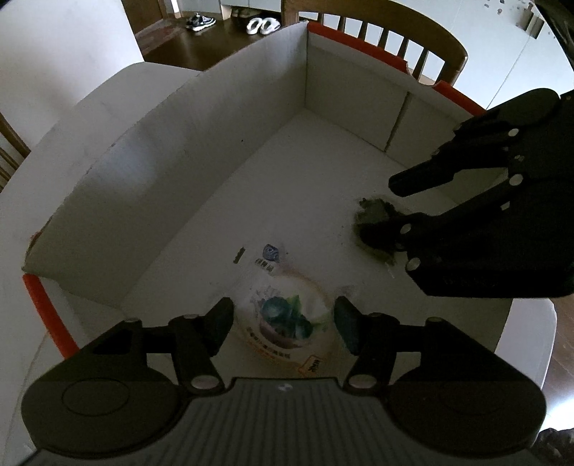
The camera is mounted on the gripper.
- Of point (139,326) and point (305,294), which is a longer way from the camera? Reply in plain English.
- Of point (139,326) and point (305,294), the camera is farther from point (305,294).
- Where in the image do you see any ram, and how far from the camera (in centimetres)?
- I can't see the ram here.
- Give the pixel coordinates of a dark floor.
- (229,23)
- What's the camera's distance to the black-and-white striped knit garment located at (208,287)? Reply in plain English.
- I don't see the black-and-white striped knit garment anywhere in the frame.
